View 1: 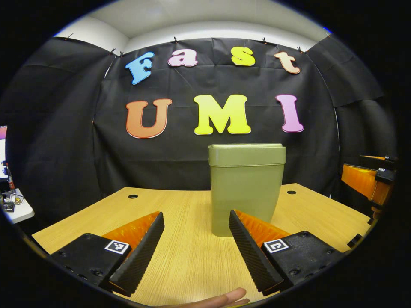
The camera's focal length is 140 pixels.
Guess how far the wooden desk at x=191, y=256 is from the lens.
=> Looks like 0.228 m.
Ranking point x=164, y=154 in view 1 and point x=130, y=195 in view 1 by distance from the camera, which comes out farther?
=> Point x=164, y=154 in view 1 is further away.
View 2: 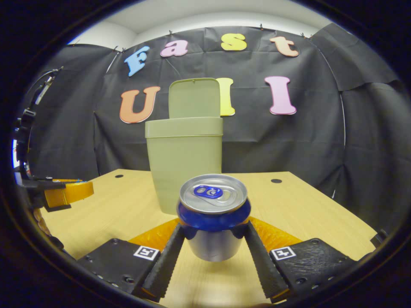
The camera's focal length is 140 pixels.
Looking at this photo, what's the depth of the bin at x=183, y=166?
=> It's about 0.334 m away.
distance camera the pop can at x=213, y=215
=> The camera is 0.093 m from the pop can at x=213, y=215.
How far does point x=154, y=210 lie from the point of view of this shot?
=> It's 0.390 m away.
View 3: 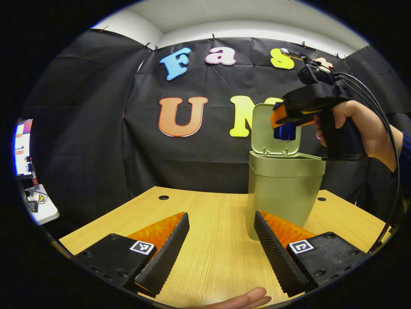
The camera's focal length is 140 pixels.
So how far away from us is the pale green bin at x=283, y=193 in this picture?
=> Somewhere near 0.246 m.
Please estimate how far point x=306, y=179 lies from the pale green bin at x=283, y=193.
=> 0.062 m or so.
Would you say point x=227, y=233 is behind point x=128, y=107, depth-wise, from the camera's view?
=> no
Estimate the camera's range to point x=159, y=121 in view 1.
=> The camera is 0.736 m from point x=159, y=121 in view 1.
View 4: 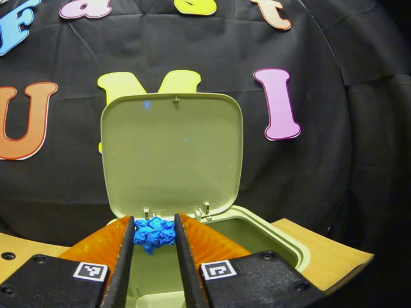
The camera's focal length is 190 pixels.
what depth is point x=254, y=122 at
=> Estimated at 0.628 m.
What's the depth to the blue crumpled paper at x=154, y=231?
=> Around 0.125 m.
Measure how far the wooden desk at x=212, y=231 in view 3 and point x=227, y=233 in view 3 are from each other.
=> They're about 0.046 m apart.
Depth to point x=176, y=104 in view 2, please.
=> Looks like 0.483 m.
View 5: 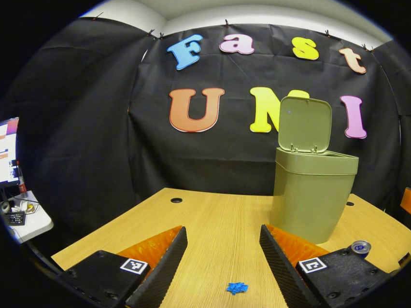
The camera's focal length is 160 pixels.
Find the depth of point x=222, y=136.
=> 0.741 m.
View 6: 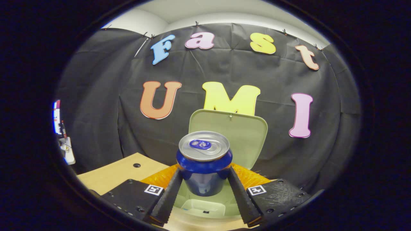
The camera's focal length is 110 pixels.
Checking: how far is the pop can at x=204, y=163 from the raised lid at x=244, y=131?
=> Just about 0.163 m.
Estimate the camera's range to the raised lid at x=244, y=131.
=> The depth is 0.230 m.
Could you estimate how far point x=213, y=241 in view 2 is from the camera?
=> 0.093 m or so.
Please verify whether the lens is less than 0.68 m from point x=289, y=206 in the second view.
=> yes
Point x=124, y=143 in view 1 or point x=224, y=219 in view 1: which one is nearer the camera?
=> Point x=224, y=219 in view 1 is closest.
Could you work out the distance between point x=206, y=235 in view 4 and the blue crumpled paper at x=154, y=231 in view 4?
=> Somewhere around 0.041 m.
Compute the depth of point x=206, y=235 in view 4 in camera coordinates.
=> Point x=206, y=235 in view 4 sits about 0.111 m away.
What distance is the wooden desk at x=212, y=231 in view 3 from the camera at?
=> Somewhere near 0.347 m.
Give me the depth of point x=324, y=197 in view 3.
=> It's about 0.481 m away.
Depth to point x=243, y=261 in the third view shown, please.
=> Point x=243, y=261 in the third view shown sits about 0.214 m away.
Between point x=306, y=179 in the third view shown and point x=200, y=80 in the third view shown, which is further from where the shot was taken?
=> Point x=200, y=80 in the third view shown sits farther back.
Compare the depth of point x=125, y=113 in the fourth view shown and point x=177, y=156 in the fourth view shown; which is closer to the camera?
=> Point x=125, y=113 in the fourth view shown, by the look of it.
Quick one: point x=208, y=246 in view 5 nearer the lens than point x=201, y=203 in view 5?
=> yes
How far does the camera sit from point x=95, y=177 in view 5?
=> Maybe 0.636 m.
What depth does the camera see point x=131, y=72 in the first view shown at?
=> That's 0.710 m.
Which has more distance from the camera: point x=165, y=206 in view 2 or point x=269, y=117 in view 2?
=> The farther one is point x=269, y=117 in view 2.
